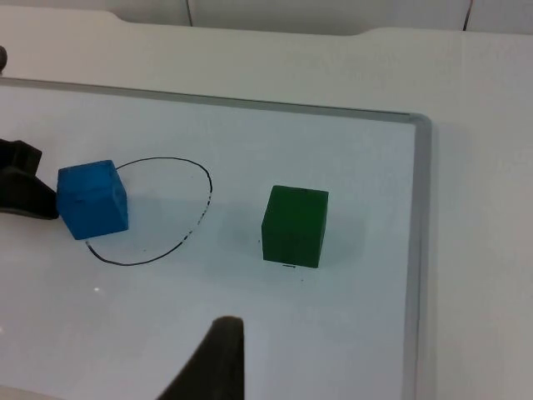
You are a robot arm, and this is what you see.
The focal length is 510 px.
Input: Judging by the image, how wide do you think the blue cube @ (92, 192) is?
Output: about 6.2 cm
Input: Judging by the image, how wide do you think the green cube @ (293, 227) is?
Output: about 5.0 cm
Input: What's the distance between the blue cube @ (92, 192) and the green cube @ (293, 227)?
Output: about 17.9 cm
